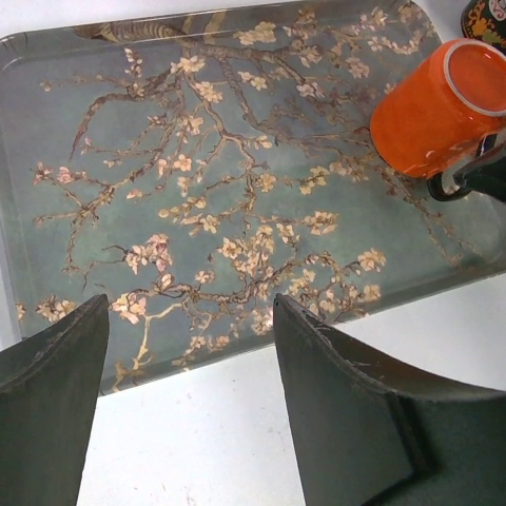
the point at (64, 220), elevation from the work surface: 0.000 m
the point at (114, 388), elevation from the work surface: 0.015 m
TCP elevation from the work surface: 0.176 m
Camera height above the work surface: 0.323 m
